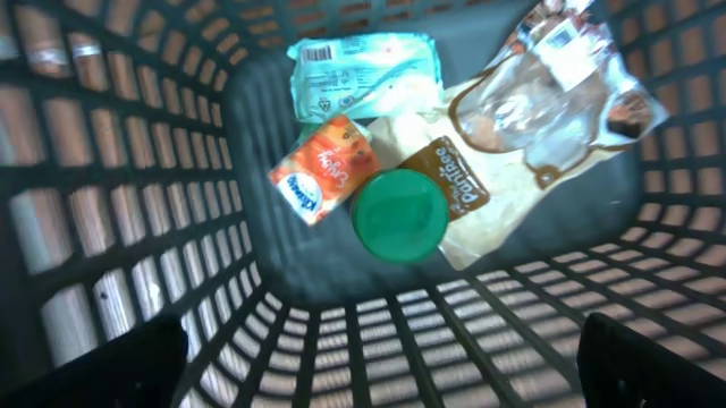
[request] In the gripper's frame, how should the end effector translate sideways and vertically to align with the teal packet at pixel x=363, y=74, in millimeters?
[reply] To center the teal packet at pixel x=363, y=74 on the tool axis, the gripper moves 1 millimeter to the left and 36 millimeters up.
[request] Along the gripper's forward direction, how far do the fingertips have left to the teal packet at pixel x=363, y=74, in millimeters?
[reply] Approx. 245 millimeters.
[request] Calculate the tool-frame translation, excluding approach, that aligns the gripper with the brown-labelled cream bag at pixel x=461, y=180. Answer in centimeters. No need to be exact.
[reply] It's 9 centimeters to the right and 5 centimeters down.
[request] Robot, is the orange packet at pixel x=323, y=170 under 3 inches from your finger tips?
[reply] no
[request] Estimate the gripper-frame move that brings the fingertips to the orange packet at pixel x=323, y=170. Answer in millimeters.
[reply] The fingertips will meet the orange packet at pixel x=323, y=170 after a gripper-frame move of 31 millimeters to the left, 29 millimeters down and 197 millimeters forward.
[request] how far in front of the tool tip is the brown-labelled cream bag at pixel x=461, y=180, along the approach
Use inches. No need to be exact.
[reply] 9 inches or so.
